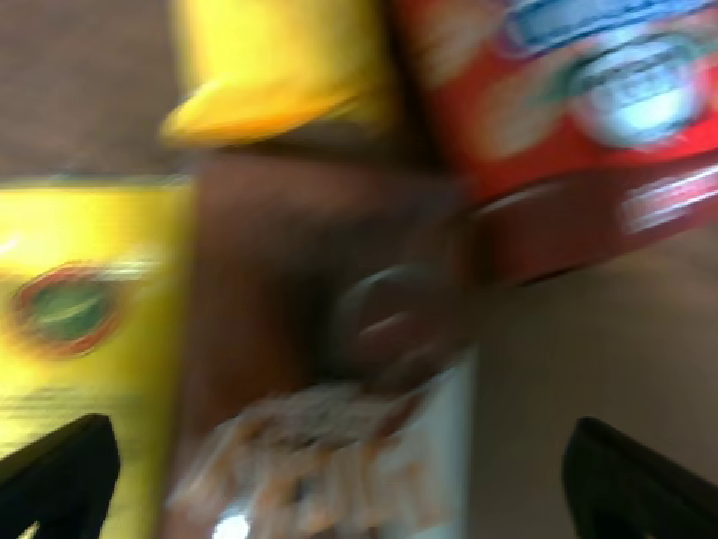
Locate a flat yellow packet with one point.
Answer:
(5, 330)

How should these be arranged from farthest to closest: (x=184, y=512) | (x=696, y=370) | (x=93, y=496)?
(x=696, y=370) → (x=184, y=512) → (x=93, y=496)

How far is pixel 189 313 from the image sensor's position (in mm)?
117

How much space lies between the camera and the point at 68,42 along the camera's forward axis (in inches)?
5.61

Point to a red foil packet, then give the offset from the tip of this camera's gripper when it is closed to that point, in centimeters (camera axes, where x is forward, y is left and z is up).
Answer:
(605, 104), offset (2.5, -6.5, 7.4)

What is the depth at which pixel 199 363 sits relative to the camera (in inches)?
4.57

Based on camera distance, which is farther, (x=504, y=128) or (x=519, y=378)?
(x=519, y=378)

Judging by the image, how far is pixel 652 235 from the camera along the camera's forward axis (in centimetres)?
12.2

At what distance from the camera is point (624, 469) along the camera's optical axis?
3.06 inches

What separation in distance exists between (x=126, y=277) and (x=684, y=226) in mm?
145

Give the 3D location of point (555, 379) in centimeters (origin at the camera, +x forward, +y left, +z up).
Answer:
(16.0, -6.4, -3.6)

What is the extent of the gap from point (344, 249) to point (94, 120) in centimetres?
8.8

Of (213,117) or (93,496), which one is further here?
(213,117)

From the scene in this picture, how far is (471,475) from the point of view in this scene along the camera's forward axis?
0.507 ft

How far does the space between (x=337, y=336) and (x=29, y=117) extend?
0.114 metres

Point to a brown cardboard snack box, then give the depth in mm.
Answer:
(296, 285), 120 mm

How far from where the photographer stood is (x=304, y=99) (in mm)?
130

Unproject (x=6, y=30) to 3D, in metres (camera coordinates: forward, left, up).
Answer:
(0.140, 0.106, 0.072)

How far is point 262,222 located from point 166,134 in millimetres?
52

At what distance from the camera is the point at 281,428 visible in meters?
0.117
